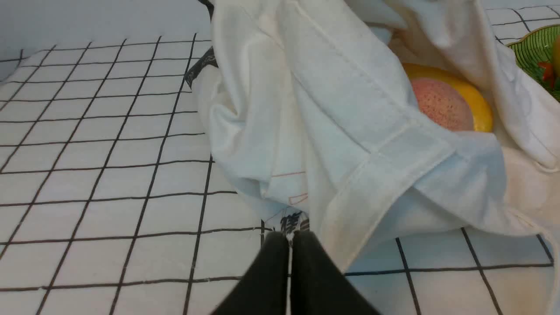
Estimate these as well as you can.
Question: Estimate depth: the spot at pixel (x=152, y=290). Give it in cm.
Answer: roughly 27.4 centimetres

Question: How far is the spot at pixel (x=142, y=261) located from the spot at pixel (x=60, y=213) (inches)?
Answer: roughly 3.8 inches

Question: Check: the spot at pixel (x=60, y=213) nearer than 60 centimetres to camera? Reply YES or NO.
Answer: YES

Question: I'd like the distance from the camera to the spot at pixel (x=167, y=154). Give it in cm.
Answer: roughly 38.0 centimetres

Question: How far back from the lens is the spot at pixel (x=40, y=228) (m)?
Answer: roughly 0.321 metres

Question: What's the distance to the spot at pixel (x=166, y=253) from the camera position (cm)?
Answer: roughly 29.6 centimetres

